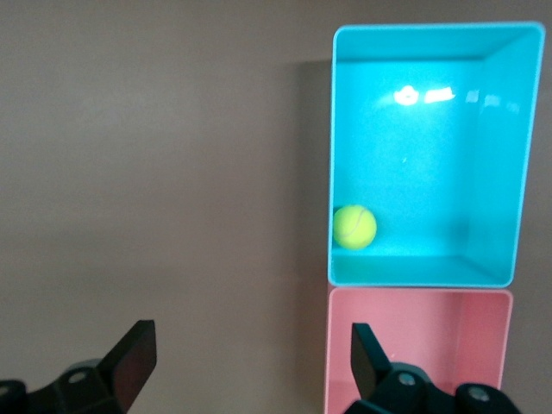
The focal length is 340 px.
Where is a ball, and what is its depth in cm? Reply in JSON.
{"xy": [355, 226], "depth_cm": 46.9}
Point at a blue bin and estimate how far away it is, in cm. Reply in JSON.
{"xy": [430, 130], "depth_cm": 49.7}
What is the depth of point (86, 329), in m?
0.58
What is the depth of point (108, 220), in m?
0.54
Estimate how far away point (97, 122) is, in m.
0.51
